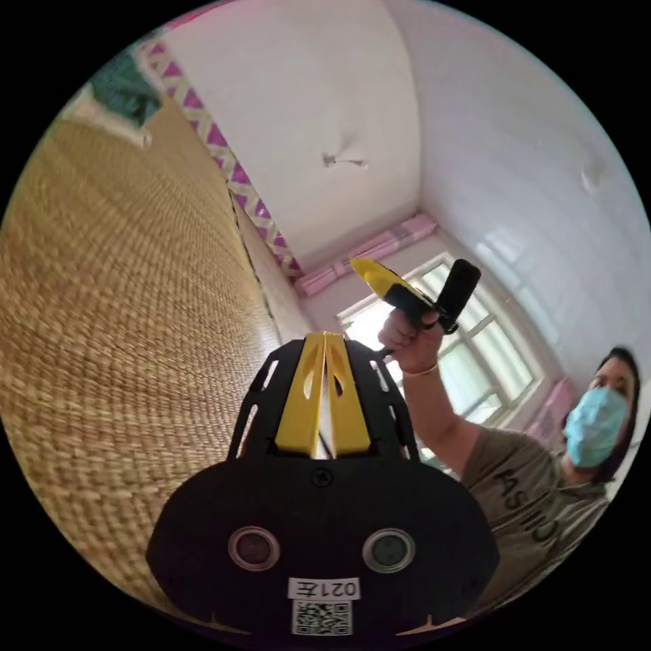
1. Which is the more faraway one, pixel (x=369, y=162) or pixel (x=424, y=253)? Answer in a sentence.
Between pixel (x=369, y=162) and pixel (x=424, y=253), the one lying at greater depth is pixel (x=424, y=253).
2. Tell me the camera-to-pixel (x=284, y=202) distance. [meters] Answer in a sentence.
From the viewpoint of this photo, pixel (x=284, y=202) is 2.39 m away.
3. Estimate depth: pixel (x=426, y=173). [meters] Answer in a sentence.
The z-distance from the camera to pixel (x=426, y=173) is 2.64 m.
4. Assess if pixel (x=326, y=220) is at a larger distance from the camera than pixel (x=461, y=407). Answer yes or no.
Yes.
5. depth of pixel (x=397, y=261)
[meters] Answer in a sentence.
Pixel (x=397, y=261) sits 3.49 m from the camera.
